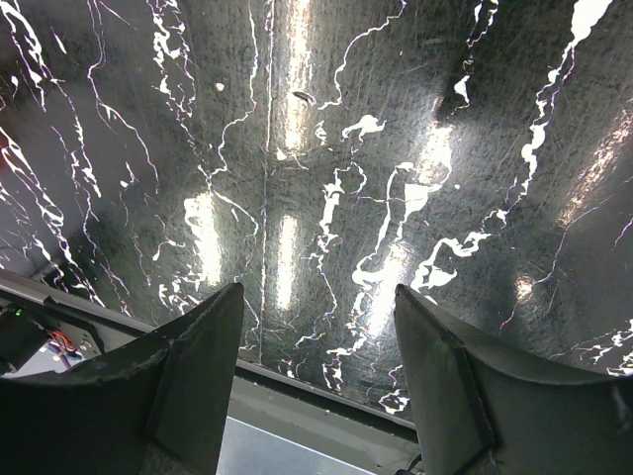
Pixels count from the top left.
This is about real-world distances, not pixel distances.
> distance from pixel column 502, row 335 to pixel column 325, row 317? Roughly is fine. Answer in a sentence.
The vector from pixel column 502, row 335 to pixel column 325, row 317 has a length of 13 cm.
> Pixel column 335, row 383 is how far from pixel column 277, row 187? Roughly is fine. Answer in a sentence.
As the crow flies, pixel column 277, row 187 to pixel column 335, row 383 is 22 cm.
> What is the distance between pixel column 613, row 245 and pixel column 339, row 61, measured point to point? Roughly is fine. Answer in a sentence.
The straight-line distance between pixel column 613, row 245 and pixel column 339, row 61 is 17 cm.
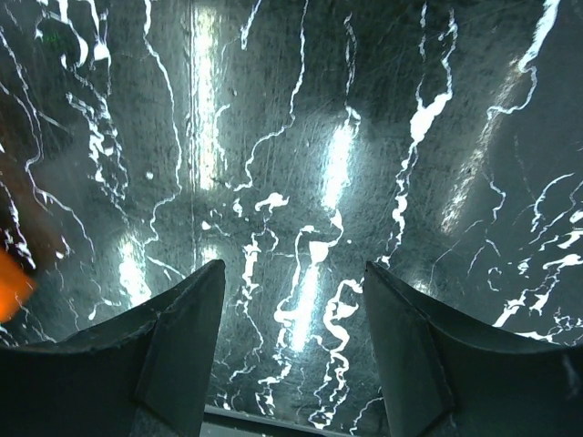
> distance from pixel column 472, row 198 to pixel column 77, row 72? Roughly is fine. Answer in a sentence.
The vector from pixel column 472, row 198 to pixel column 77, row 72 has a length of 23 cm.
> Pixel column 394, row 169 is how far from pixel column 446, row 367? Roughly is fine. Answer in a sentence.
As the crow flies, pixel column 446, row 367 to pixel column 394, row 169 is 15 cm.
> What is the distance between pixel column 352, row 125 and pixel column 238, row 274, measured point to point? Roughly is fine. Answer in a sentence.
The straight-line distance between pixel column 352, row 125 and pixel column 238, row 274 is 14 cm.
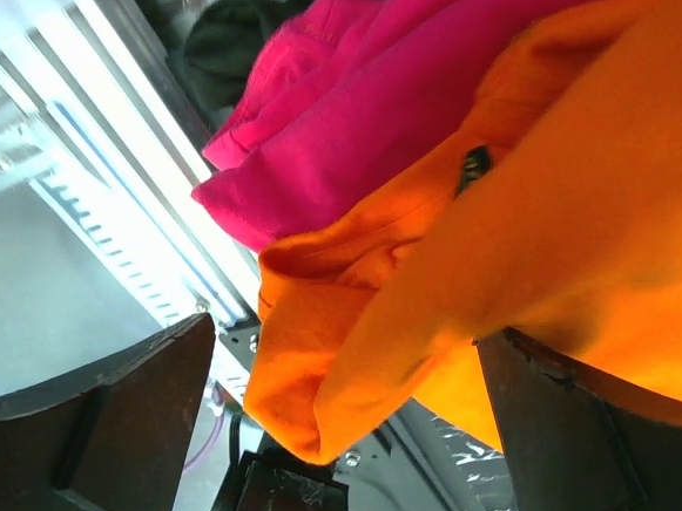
> distance from pixel column 321, row 257 to pixel column 434, row 96? Roughly is fine. Answer in a sentence.
The vector from pixel column 321, row 257 to pixel column 434, row 96 has a length of 6 cm.
> Pixel column 537, row 401 is how far from pixel column 171, row 141? Roughly is fine. Answer in a sentence.
As the crow flies, pixel column 171, row 141 to pixel column 537, row 401 is 23 cm.
> What is the distance between pixel column 424, row 462 and pixel column 217, row 198, measured point to point? Roughly is fine. Answer in a sentence.
The straight-line distance between pixel column 424, row 462 and pixel column 217, row 198 is 38 cm.
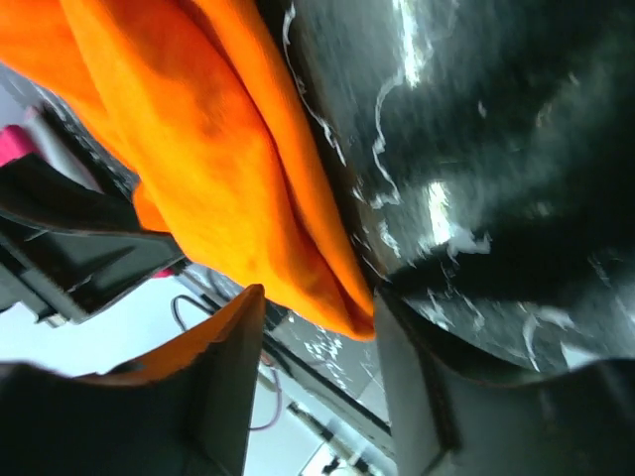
> distance from pixel column 148, row 40 to pixel column 7, row 233? Roughly is fine. Answer in a sentence.
The vector from pixel column 148, row 40 to pixel column 7, row 233 has a length of 20 cm.
> Pixel column 33, row 121 is how far from pixel column 124, row 319? Roughly is fine. Answer in a sentence.
As the crow flies, pixel column 124, row 319 to pixel column 33, row 121 is 49 cm.
> What is the distance between pixel column 258, row 267 and pixel column 462, row 387, measured point to point? Roughly is fine. Answer in a sentence.
The straight-line distance between pixel column 258, row 267 and pixel column 462, row 387 is 11 cm.
